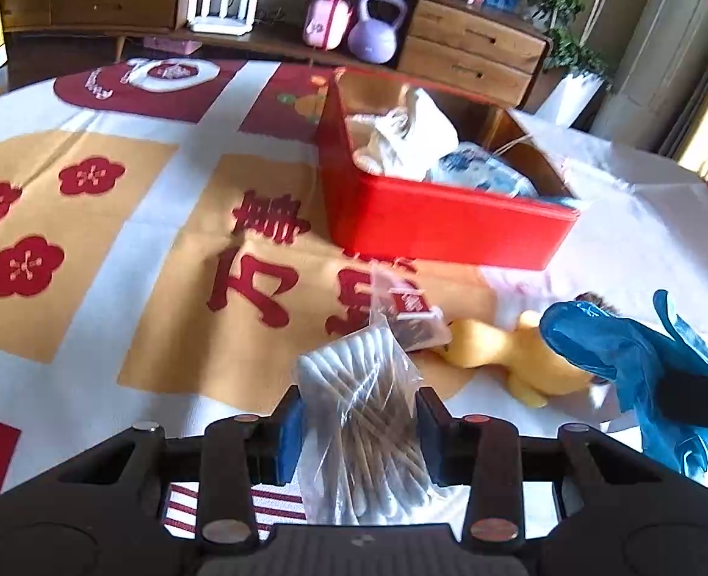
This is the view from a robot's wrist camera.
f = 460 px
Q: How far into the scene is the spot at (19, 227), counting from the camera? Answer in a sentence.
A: The spot at (19, 227) is at a depth of 24.4 cm.
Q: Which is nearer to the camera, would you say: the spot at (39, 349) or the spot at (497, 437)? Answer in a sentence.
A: Between the spot at (39, 349) and the spot at (497, 437), the one that comes first in depth is the spot at (497, 437).
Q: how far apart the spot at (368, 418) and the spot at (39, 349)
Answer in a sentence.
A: The distance separating the spot at (368, 418) and the spot at (39, 349) is roughly 17.7 cm.
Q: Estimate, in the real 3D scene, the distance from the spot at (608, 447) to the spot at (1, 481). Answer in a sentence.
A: Going straight from the spot at (608, 447) to the spot at (1, 481) covers 22.6 cm.
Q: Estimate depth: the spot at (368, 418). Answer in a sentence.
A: The range from the camera to the spot at (368, 418) is 13.8 cm.
